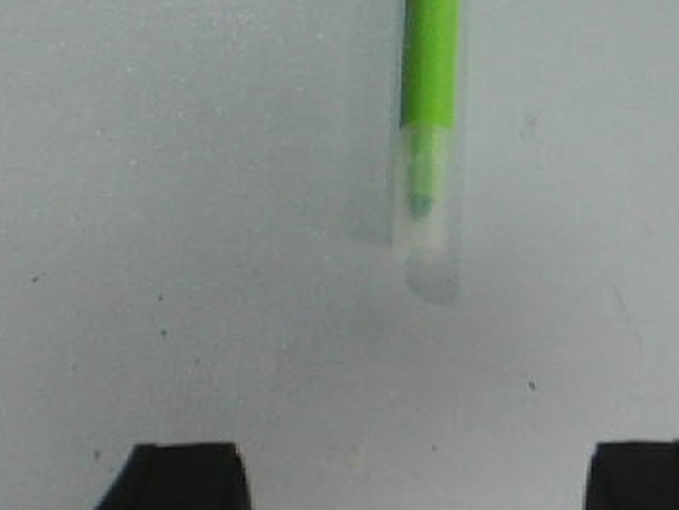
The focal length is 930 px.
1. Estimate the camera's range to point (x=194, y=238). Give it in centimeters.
28.0
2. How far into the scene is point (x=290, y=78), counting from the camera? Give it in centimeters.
28.6
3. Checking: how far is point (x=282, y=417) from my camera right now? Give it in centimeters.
27.0
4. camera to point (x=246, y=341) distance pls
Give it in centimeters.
27.5
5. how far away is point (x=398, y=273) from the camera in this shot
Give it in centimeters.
27.5
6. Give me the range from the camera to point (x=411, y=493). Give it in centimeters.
26.5
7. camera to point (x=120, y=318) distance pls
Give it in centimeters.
27.8
